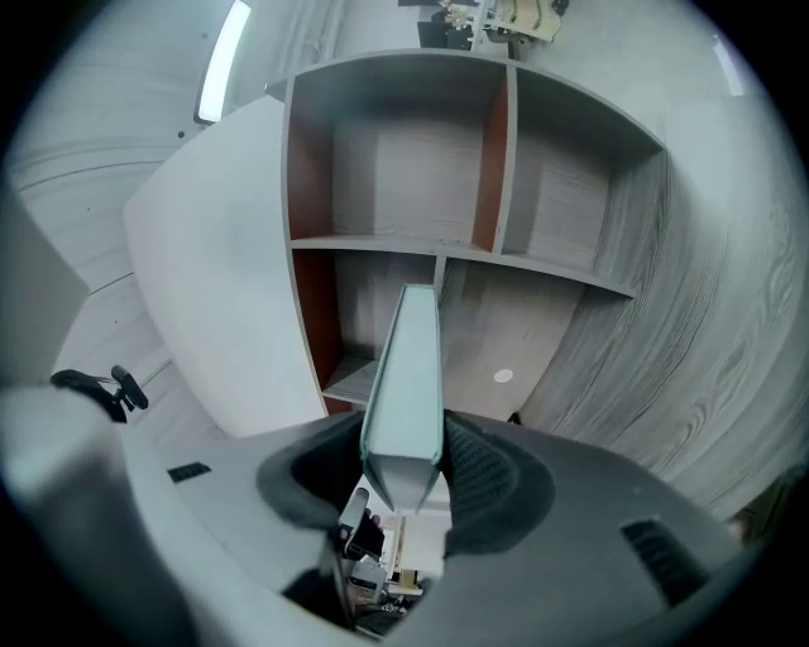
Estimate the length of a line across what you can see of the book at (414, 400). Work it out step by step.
True span: about 3.8 cm
Endpoints: (369, 400), (441, 400)
Span in the image = 441 - 369 = 72 px
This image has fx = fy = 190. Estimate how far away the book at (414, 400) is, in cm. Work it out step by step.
Depth = focal length * true span / span in the image = 190 * 3.8 / 72 = 10.0 cm
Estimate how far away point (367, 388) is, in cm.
39.8
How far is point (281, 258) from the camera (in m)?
0.376
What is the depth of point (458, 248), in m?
0.213
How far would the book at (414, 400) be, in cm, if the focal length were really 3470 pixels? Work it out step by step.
Depth = focal length * true span / span in the image = 3470 * 3.8 / 72 = 183.1 cm
